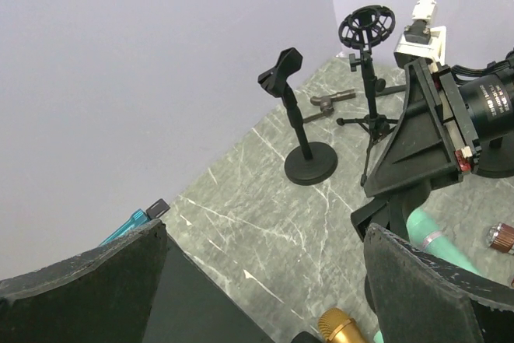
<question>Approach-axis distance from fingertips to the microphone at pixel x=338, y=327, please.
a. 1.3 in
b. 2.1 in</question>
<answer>b</answer>
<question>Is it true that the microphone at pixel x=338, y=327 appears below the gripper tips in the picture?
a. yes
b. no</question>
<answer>a</answer>
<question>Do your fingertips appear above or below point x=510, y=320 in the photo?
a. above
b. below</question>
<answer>a</answer>
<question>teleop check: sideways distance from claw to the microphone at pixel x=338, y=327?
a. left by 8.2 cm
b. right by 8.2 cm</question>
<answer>b</answer>
